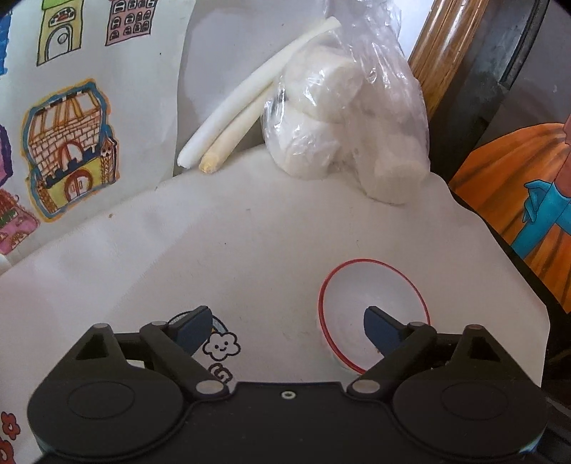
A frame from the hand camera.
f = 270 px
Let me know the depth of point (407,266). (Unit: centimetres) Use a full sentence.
The camera is separated from point (407,266) by 25.5 centimeters.
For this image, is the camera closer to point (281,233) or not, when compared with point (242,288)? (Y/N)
N
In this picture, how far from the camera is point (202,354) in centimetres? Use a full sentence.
From the look of it, point (202,354) is 15.7 centimeters from the camera.
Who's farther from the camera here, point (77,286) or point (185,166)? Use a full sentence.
Seen from the camera, of point (77,286) and point (185,166) the further one is point (185,166).
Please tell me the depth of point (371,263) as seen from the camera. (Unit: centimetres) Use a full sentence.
Measured from the camera, point (371,263) is 19.0 centimeters away.
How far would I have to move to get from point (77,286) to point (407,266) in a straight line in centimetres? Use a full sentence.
The distance from point (77,286) to point (407,266) is 29.8 centimeters.
